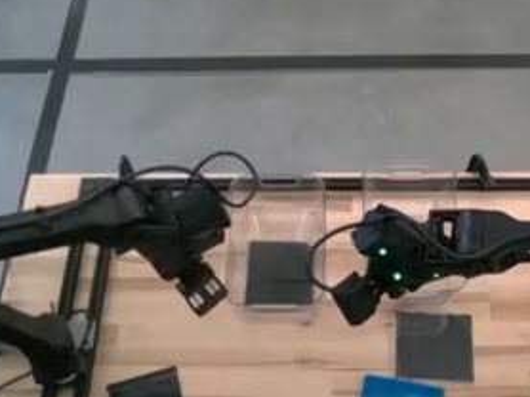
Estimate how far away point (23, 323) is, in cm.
85.1
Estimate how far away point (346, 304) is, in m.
0.813
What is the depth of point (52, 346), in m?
0.888
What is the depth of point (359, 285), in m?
0.819
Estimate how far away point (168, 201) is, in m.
0.779
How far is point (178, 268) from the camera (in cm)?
86.2
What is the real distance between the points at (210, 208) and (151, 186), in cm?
8.0
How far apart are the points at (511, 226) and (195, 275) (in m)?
0.442
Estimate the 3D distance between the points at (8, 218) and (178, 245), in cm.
21.6
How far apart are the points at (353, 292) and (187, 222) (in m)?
0.235
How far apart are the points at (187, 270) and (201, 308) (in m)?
0.064
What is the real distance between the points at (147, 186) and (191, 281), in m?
0.164
